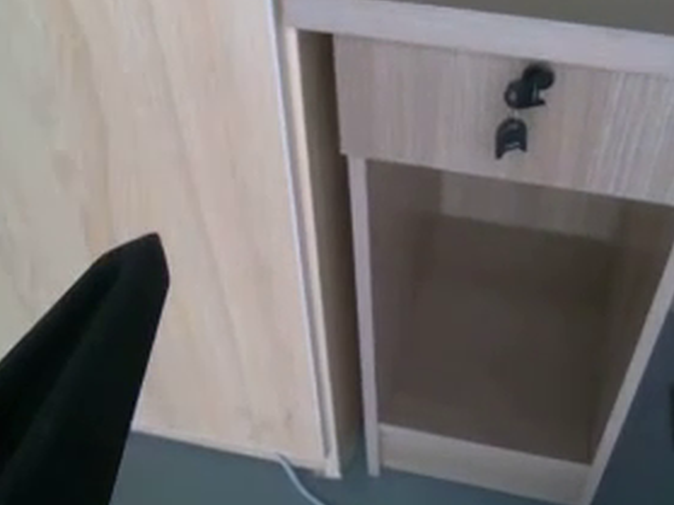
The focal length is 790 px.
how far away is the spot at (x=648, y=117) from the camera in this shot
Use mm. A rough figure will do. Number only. 546
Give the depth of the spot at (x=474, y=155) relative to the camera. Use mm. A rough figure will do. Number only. 607
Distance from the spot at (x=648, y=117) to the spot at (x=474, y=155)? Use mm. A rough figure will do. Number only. 129
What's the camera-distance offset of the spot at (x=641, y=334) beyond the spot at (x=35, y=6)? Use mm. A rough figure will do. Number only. 120
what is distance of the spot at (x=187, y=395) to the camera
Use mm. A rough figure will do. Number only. 922
